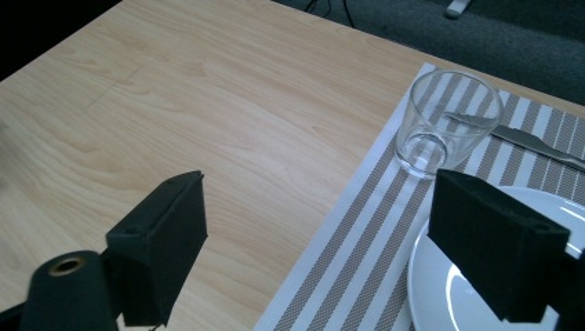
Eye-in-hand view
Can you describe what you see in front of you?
I see a light wood-grain table with a striped placemat on its right side, holding a white plate, a clear glass and a metal knife. The two dark jaws of my gripper reach in from the lower part of the view, and a dark carpeted floor shows beyond the table.
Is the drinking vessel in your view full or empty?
It looks empty.
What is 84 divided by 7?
84 divided by 7 is 12.
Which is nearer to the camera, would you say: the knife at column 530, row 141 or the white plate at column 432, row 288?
The white plate.
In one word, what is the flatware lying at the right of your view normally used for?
Cutting
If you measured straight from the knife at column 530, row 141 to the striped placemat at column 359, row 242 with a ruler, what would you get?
0.215 metres.
